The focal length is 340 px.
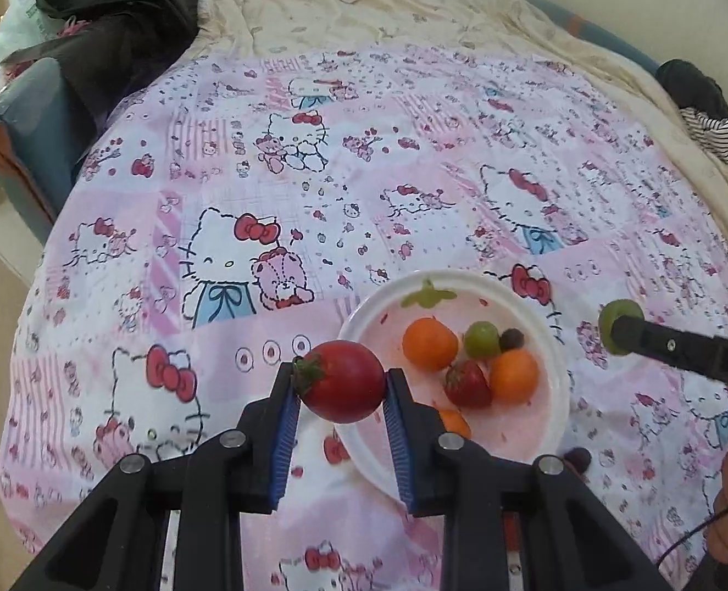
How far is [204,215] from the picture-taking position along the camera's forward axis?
304 millimetres

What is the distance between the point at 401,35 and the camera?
0.711 meters

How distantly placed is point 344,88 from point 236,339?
17.08 inches

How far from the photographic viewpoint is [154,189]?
293 millimetres

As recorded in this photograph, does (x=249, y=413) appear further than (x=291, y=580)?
No

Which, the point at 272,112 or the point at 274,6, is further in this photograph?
the point at 274,6

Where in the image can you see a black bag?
(118, 10)

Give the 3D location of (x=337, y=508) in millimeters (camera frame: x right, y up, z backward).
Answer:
(-15, -141, -191)

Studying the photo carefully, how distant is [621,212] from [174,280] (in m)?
0.553

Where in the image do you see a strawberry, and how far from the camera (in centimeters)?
(470, 383), 23.6 centimeters

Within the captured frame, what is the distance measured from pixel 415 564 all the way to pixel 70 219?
1.400ft

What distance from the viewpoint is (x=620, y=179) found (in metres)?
0.418

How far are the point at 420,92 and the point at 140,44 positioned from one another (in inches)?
29.18

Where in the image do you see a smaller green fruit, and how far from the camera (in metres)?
(482, 338), 0.263 metres

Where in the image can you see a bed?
[393,169]

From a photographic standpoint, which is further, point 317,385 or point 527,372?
point 527,372

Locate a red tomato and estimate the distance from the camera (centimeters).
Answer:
(343, 389), 10.3 centimeters

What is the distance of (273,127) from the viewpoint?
1.299 feet

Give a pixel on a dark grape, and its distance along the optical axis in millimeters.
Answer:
[511,339], 264 millimeters

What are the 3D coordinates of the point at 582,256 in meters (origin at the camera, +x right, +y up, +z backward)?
(0.247, 0.043, -0.323)

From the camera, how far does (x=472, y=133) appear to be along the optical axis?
42.2cm

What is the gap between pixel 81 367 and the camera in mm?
196

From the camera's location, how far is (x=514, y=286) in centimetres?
30.1
